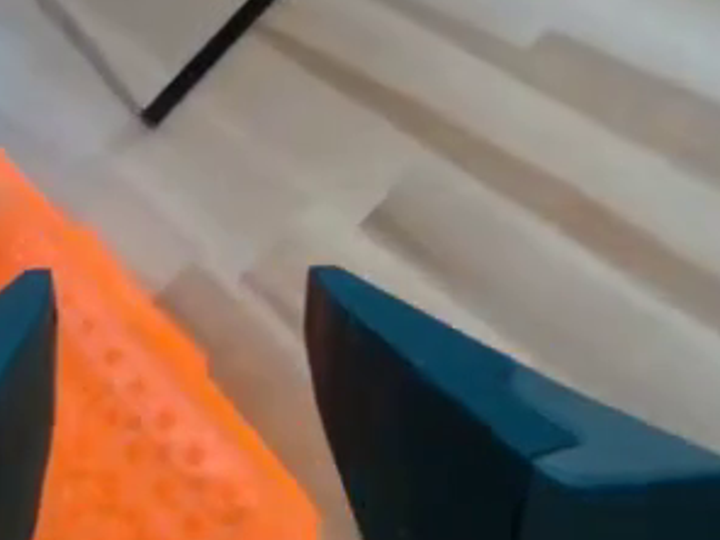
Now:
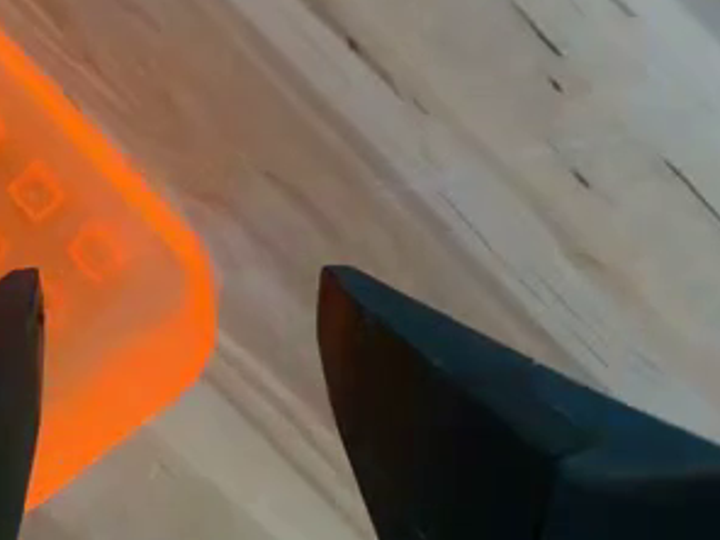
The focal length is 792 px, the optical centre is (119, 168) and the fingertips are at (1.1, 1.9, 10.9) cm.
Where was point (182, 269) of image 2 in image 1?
[299, 516]
